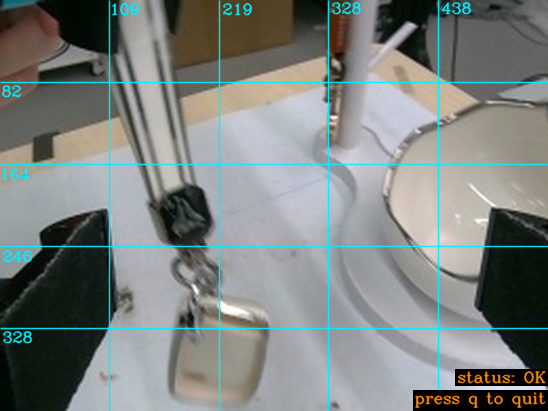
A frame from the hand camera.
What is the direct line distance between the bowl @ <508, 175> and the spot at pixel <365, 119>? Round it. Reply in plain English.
The distance of the bowl @ <508, 175> from the spot at pixel <365, 119> is about 18 cm.
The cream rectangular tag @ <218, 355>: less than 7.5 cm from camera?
No.
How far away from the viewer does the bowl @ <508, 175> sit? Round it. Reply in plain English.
Along the camera's viewing axis, the bowl @ <508, 175> is 30 cm out.
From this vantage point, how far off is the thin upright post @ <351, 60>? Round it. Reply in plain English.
The estimated depth of the thin upright post @ <351, 60> from the camera is 35 cm.
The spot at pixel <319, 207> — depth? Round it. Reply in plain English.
The camera sees the spot at pixel <319, 207> at a depth of 37 cm.
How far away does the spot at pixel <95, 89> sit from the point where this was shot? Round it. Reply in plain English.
The scene depth at the spot at pixel <95, 89> is 182 cm.
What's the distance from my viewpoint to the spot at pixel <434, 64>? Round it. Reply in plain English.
The spot at pixel <434, 64> sits 187 cm from the camera.
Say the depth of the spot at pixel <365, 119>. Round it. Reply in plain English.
The camera sees the spot at pixel <365, 119> at a depth of 46 cm.
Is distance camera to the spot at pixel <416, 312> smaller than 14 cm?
No.
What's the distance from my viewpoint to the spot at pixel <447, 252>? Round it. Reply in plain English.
In camera coordinates, the spot at pixel <447, 252> has a depth of 32 cm.
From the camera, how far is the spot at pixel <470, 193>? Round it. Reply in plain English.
Seen from the camera, the spot at pixel <470, 193> lies at a depth of 32 cm.
